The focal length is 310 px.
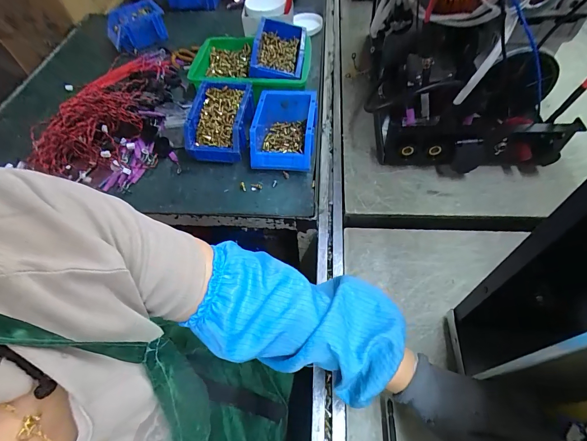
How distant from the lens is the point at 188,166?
0.597m

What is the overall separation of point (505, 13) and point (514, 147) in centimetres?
21.4

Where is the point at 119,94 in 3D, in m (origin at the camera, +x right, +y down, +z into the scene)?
(-0.368, -0.267, 0.658)

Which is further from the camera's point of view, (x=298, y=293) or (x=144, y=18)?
(x=144, y=18)

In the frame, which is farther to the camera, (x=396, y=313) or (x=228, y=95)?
(x=228, y=95)

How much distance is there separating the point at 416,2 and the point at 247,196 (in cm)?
42.7

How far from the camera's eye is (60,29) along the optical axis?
3.259ft

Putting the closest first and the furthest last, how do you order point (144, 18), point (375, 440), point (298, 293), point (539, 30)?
point (298, 293), point (375, 440), point (539, 30), point (144, 18)

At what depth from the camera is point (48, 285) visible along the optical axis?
0.185m

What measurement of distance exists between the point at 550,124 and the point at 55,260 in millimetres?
659

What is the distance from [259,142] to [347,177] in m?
0.182

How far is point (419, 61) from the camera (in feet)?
1.858

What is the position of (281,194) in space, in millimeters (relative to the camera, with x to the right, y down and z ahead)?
(-20, -46, 552)

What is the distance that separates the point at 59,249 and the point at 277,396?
16.51 inches

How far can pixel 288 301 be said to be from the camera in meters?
0.322

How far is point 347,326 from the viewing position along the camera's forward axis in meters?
0.326

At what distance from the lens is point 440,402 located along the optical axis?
0.995ft

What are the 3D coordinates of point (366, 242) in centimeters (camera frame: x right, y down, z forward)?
(11.9, 3.6, 50.7)

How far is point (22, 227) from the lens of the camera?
186 mm

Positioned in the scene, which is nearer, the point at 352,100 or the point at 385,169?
the point at 385,169

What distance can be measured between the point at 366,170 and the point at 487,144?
0.198 meters

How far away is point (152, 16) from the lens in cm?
81.2

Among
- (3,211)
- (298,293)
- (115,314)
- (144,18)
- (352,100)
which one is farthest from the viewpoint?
(144,18)
